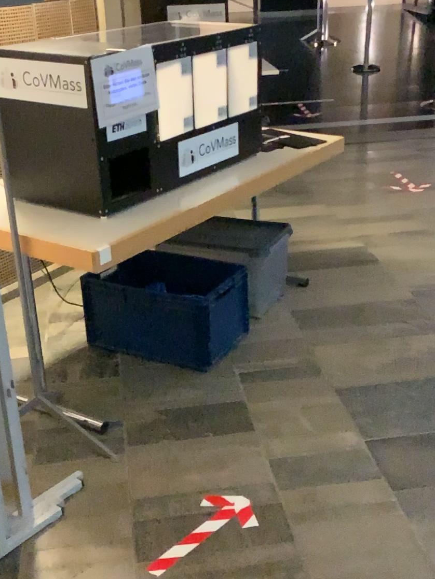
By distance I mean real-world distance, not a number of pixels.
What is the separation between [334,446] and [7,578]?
1.11m

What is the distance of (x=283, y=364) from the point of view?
329 cm

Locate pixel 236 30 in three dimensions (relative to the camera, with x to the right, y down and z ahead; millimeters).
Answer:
(75, -1031, 3271)

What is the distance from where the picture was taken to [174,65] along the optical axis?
2.92 meters

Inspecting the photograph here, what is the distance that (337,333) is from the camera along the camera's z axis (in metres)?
3.51

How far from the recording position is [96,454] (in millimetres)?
2764

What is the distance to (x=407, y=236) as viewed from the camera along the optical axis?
457cm

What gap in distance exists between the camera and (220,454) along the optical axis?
8.98 ft

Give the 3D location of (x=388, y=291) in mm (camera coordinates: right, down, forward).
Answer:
(810, 7, 3898)

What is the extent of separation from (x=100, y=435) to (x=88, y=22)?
2.29 meters

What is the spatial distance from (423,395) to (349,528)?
805mm

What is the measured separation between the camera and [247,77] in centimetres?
331

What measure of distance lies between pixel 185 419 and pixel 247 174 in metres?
0.98

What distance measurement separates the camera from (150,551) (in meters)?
2.31

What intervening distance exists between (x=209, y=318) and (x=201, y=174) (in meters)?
0.56

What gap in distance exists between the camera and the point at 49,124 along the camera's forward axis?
2707 mm

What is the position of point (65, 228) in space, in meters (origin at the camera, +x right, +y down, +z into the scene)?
(-0.48, -0.19, 2.63)

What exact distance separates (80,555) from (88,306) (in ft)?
4.26
